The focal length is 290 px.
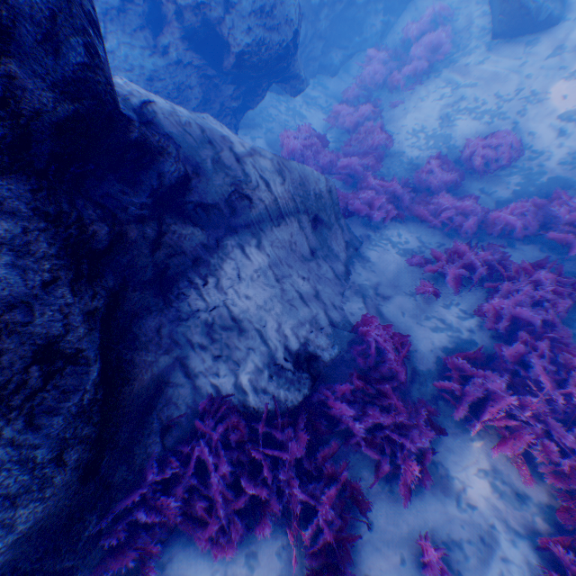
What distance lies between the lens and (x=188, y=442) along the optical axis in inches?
142

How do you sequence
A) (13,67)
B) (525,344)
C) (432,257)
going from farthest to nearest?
(432,257) → (525,344) → (13,67)

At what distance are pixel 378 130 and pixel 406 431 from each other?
8.79 m

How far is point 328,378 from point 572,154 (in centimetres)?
815

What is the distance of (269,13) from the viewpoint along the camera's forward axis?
289 inches

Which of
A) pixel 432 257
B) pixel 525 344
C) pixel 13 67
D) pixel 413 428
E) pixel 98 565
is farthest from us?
pixel 432 257

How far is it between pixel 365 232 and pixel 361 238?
301 mm

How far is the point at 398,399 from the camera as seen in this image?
4.27 meters

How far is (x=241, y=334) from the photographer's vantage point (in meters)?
4.35

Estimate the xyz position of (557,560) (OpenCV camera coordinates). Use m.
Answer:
(3.21, 3.24, 3.43)

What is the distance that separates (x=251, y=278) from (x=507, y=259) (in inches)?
204

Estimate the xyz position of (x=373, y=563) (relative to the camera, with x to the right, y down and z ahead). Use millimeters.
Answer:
(1016, 3296, 3441)

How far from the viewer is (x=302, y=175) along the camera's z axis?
5.07 metres

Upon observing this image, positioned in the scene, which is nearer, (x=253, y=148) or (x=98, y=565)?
(x=98, y=565)

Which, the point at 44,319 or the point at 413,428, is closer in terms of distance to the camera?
the point at 44,319

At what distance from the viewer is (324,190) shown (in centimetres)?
543

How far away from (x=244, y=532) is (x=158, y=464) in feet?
4.14

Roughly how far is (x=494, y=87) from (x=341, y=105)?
14.8 ft

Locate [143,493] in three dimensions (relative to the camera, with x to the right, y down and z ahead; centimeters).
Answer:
(-157, 223, 313)

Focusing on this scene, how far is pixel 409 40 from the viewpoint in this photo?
34.5 feet

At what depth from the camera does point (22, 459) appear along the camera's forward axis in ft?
7.21

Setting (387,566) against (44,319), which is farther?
(387,566)

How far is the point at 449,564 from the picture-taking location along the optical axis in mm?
3482
